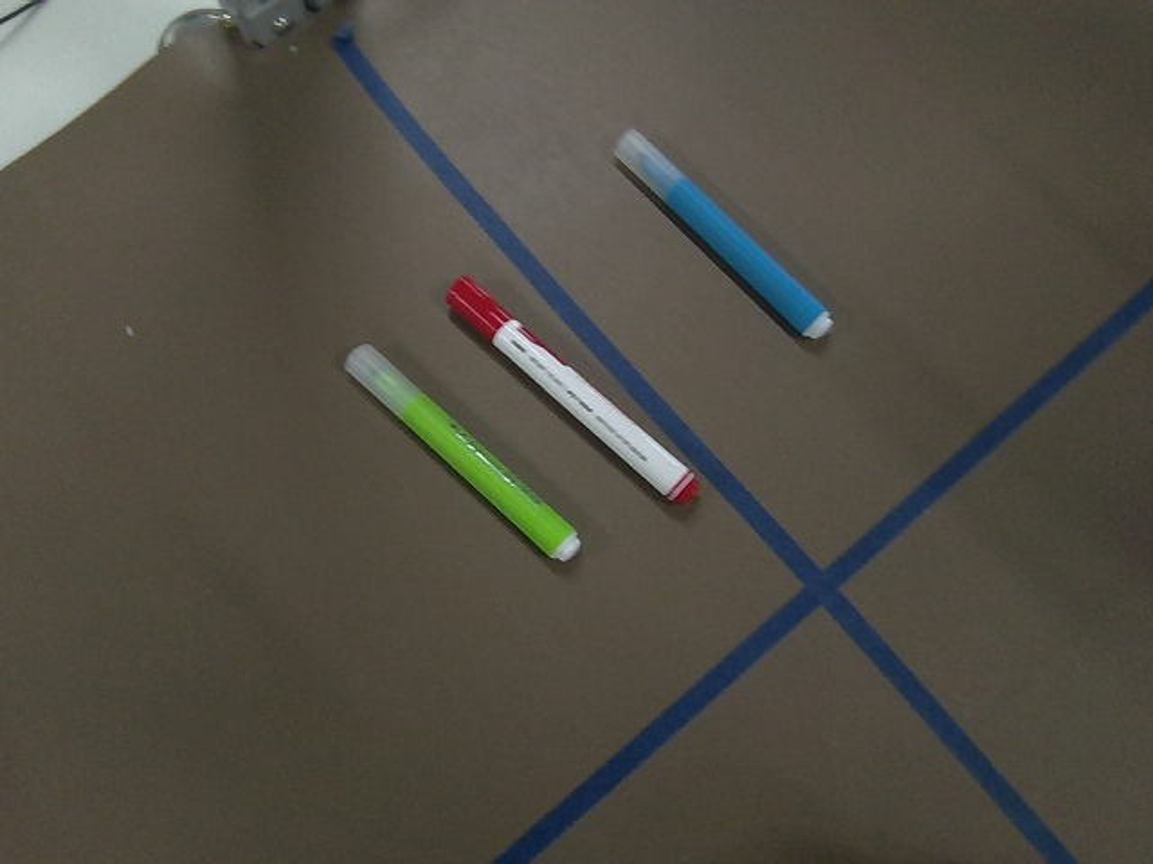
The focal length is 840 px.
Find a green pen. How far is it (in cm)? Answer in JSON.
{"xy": [379, 377], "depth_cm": 37.7}
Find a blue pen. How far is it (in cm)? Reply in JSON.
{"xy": [681, 197], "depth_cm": 38.9}
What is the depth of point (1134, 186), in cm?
40.4
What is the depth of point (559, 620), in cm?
36.0
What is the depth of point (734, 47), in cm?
41.9
